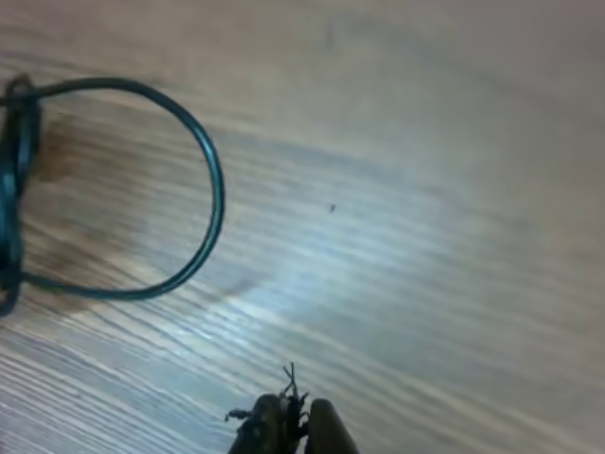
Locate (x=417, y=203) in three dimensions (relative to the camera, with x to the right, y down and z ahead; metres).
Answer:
(0.077, -0.016, 0.334)

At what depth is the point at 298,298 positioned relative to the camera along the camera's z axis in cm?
32.4

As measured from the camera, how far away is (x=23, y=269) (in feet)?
1.076

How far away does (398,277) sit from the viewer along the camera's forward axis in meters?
0.326

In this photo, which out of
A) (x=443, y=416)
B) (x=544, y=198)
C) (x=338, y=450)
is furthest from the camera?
(x=544, y=198)

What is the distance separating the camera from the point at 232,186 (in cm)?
33.7

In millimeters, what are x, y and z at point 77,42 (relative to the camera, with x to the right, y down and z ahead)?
(-158, -130, 356)

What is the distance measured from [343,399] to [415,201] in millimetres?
137

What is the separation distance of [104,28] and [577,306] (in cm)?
37.5

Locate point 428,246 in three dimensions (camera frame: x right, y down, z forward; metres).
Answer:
(0.083, 0.013, 0.329)

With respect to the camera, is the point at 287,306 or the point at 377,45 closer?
the point at 287,306

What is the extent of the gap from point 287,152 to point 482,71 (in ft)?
0.483

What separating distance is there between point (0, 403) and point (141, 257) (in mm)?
127

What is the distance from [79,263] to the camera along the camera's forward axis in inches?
12.94

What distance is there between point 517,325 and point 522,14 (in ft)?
0.716

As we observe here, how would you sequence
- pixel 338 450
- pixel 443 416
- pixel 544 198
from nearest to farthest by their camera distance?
pixel 338 450 → pixel 443 416 → pixel 544 198

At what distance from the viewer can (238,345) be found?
0.319m

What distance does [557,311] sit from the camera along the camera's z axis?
0.321 m

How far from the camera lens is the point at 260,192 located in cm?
33.6

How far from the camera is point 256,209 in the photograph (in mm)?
334

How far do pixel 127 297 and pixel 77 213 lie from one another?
2.60 inches

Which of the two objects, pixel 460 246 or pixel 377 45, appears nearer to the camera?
pixel 460 246

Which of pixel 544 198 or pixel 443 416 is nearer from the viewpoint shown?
pixel 443 416
